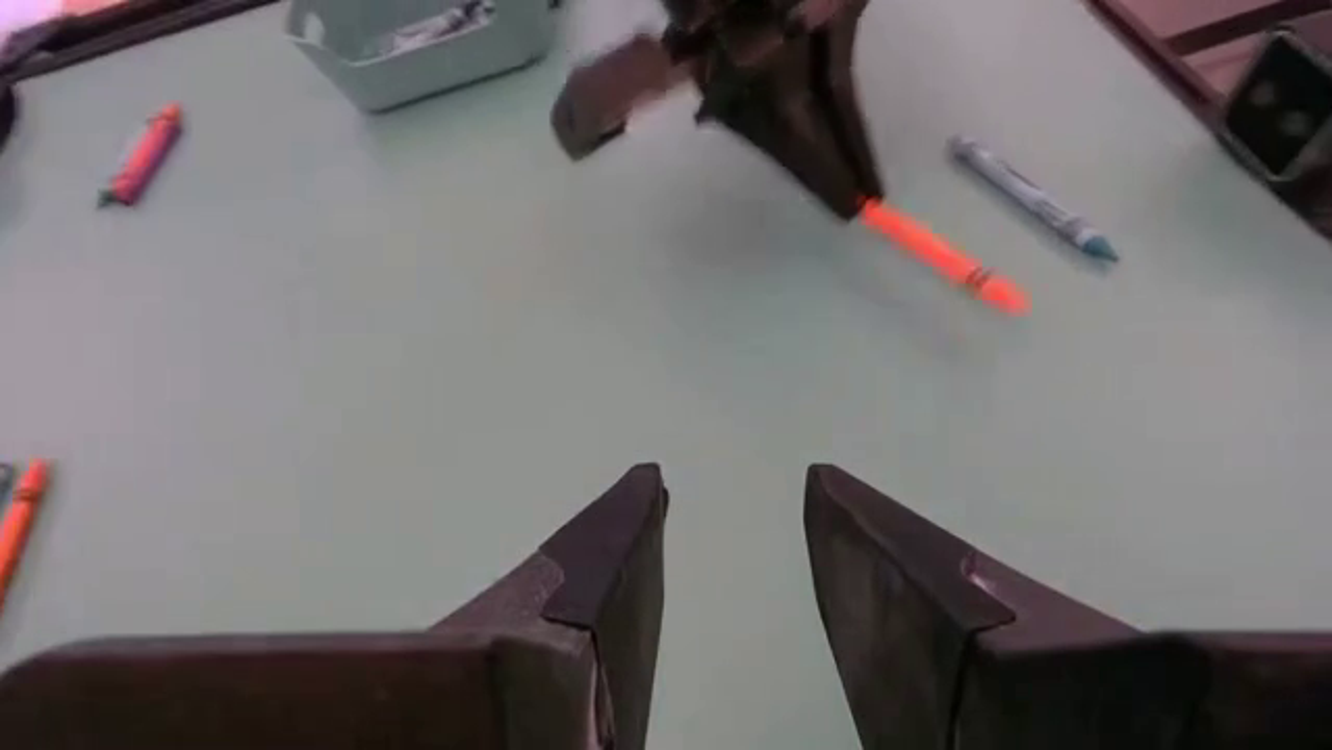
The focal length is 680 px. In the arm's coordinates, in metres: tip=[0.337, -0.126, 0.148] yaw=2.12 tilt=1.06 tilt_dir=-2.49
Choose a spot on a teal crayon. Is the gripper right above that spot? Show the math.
Teal crayon: at (968, 153)
Going straight down, the gripper lands at: (787, 717)
Gap right in the picture ≈ 0.111 m
Gap up in the picture ≈ 0.222 m
Picture right, in the arm's axes = (cos(yaw), sin(yaw)) = (cos(2.12), sin(2.12)) = (-0.522, 0.853)
Picture up, in the arm's axes = (-sin(yaw), cos(yaw)) = (-0.853, -0.522)
Move = gap right · picture right + gap up · picture up = 0.111 · (-0.522, 0.853) + 0.222 · (-0.853, -0.522) = (-0.247, -0.021) m
New position = tip + move = (0.337, -0.126) + (-0.247, -0.021) = (0.090, -0.147) m
Length of the move = √((-0.247)² + (-0.021)²) = 0.248 m
Lined up (within 0.02 m)? 0.248 ≥ 0.02, so no
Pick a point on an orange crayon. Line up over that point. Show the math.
Orange crayon: at (908, 232)
Going straight down, the gripper lands at: (787, 717)
Gap right in the picture ≈ 0.074 m
Gap up in the picture ≈ 0.179 m
Picture right, in the arm's axes = (cos(yaw), sin(yaw)) = (cos(2.12), sin(2.12)) = (-0.522, 0.853)
Picture up, in the arm's axes = (-sin(yaw), cos(yaw)) = (-0.853, -0.522)
Move = gap right · picture right + gap up · picture up = 0.074 · (-0.522, 0.853) + 0.179 · (-0.853, -0.522) = (-0.191, -0.030) m
New position = tip + move = (0.337, -0.126) + (-0.191, -0.030) = (0.146, -0.156) m
Length of the move = √((-0.191)² + (-0.030)²) = 0.193 m
Lined up before the move (within 0.02 m)? 0.193 ≥ 0.02, so no
